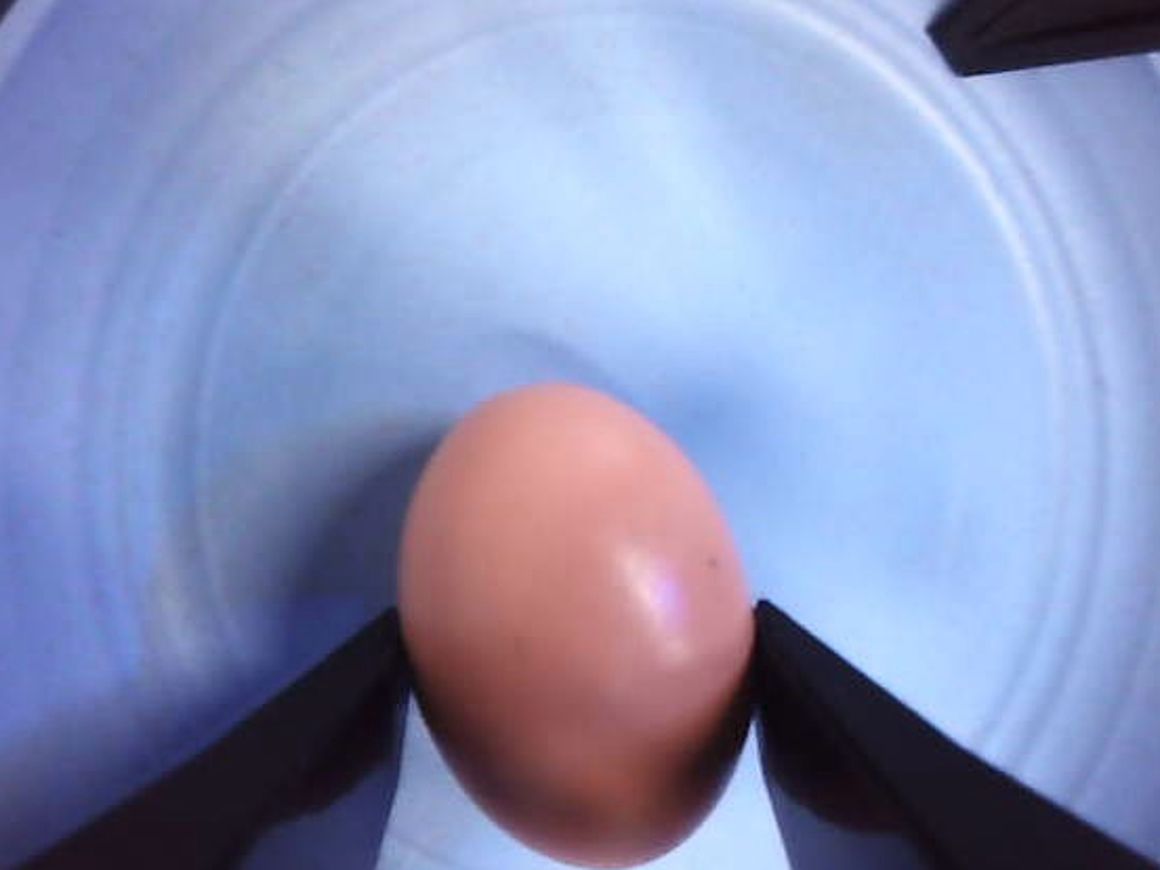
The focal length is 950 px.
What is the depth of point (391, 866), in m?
0.132
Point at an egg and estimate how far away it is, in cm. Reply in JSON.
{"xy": [576, 610], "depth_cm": 9.4}
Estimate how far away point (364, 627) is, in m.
0.118
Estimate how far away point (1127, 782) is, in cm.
15.3
